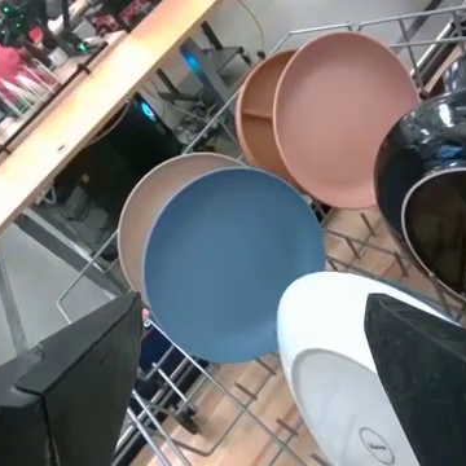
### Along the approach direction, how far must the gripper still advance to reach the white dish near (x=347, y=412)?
116 millimetres.

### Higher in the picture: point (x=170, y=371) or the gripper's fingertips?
The gripper's fingertips are higher in the picture.

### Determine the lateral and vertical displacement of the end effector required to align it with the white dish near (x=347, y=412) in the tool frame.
You'd move 72 millimetres to the right and 141 millimetres down.

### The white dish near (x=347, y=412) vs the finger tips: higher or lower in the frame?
In the frame, the white dish near (x=347, y=412) appears lower than the finger tips.

